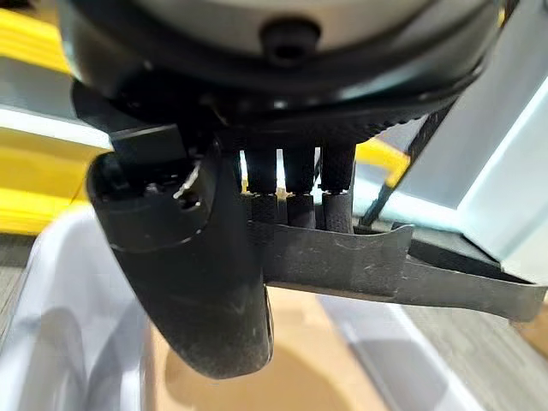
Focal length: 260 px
Question: I'm wondering how far point (264, 135) is from point (259, 360).
a) 79 millimeters
b) 116 millimeters
c) 55 millimeters
Answer: a

Question: Tell me the distance from the viewpoint to point (259, 240).
a) 85 millimeters
b) 153 millimeters
Answer: a

Question: How far from point (216, 138) is point (158, 256)?
a) 32 millimeters
b) 21 millimeters
c) 50 millimeters
d) 79 millimeters
Answer: a

Question: Camera distance of point (247, 140)?
a) 120 millimeters
b) 69 millimeters
c) 40 millimeters
Answer: b

